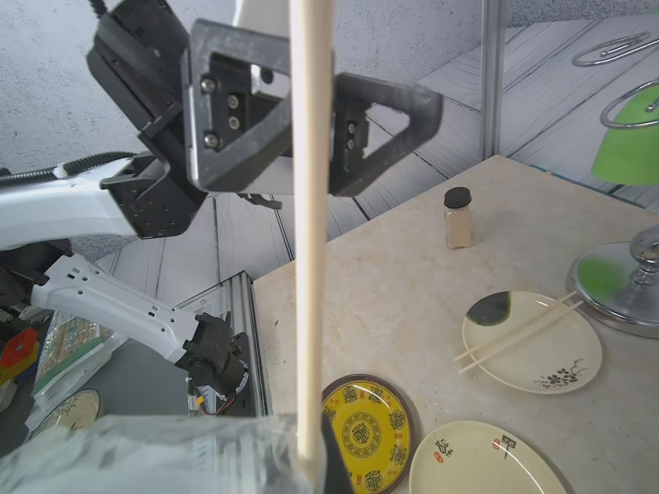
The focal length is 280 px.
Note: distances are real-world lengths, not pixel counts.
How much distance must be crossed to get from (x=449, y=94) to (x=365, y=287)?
0.46 m

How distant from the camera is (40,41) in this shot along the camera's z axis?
1.352ft

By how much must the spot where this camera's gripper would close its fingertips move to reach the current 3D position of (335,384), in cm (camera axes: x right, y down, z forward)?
(1.5, 14.6, 33.3)

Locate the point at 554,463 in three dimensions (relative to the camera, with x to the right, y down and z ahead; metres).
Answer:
(0.244, 0.221, 0.309)

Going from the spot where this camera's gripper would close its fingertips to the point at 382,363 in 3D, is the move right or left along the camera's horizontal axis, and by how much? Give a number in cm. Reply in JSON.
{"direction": "right", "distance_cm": 9.0}

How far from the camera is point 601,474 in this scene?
0.965ft

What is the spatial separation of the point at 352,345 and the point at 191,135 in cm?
42.8

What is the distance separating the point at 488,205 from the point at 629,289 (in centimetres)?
27.0

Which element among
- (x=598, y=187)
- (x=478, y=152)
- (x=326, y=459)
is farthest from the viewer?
(x=478, y=152)

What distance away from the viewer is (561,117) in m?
0.59

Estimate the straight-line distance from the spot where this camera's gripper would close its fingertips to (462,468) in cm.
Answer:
33.7

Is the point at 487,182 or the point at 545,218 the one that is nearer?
the point at 545,218

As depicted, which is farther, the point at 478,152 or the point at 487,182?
the point at 478,152

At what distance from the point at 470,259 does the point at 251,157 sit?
51.8cm

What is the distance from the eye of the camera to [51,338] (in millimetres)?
616

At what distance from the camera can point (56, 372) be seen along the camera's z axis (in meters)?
0.56

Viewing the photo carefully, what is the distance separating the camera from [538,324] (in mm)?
410

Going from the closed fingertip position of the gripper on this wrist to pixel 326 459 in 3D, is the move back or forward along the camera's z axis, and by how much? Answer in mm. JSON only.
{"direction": "back", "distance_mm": 23}

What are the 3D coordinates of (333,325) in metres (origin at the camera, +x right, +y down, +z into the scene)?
(0.005, 0.141, 0.525)

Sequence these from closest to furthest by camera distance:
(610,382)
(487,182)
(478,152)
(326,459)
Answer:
1. (326,459)
2. (610,382)
3. (487,182)
4. (478,152)

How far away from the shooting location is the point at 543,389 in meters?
0.35

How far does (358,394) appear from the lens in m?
0.41

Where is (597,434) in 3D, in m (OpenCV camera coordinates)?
(0.293, 0.193, 0.317)

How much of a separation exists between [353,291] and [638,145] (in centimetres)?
42.4

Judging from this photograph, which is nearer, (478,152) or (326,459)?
(326,459)

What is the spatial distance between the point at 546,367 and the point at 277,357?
406 millimetres

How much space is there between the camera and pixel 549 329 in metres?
0.40
